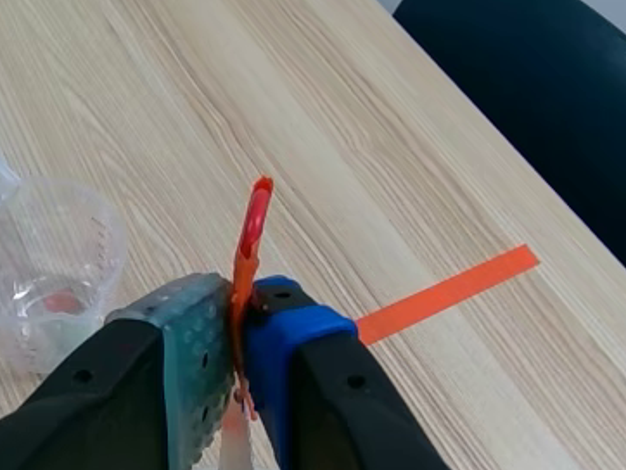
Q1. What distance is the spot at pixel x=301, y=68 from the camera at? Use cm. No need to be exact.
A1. About 60 centimeters from the camera.

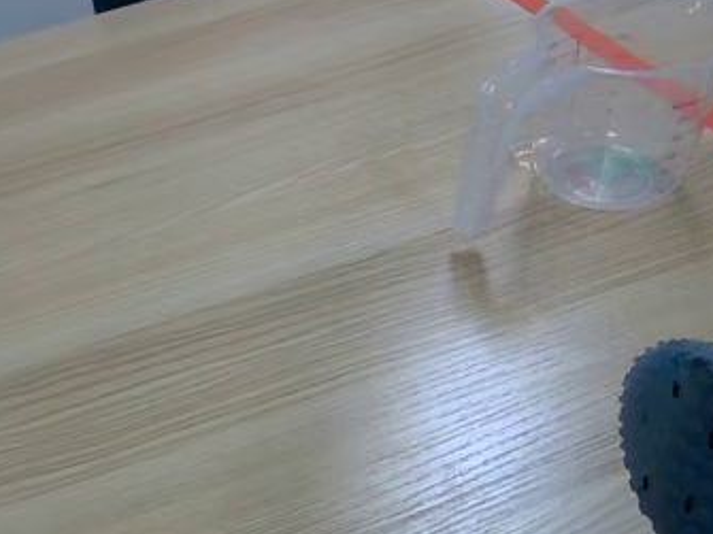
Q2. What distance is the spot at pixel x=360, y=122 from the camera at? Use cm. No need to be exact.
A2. About 54 centimeters from the camera.

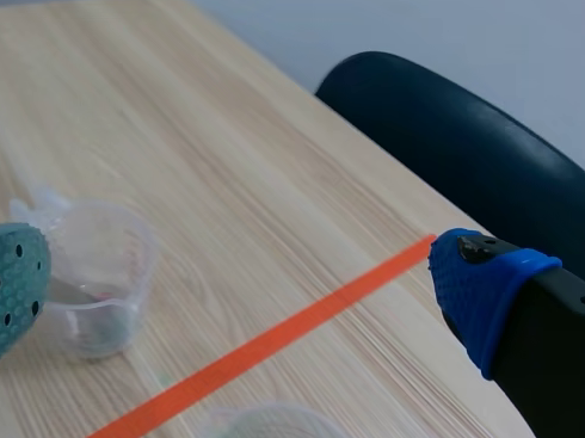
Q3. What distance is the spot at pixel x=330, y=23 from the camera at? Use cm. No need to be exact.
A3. About 86 centimeters from the camera.

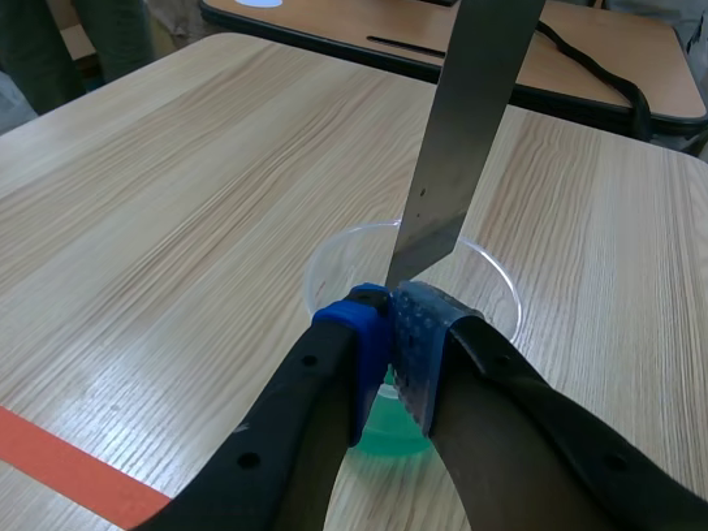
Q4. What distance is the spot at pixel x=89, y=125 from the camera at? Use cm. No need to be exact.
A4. About 47 centimeters from the camera.

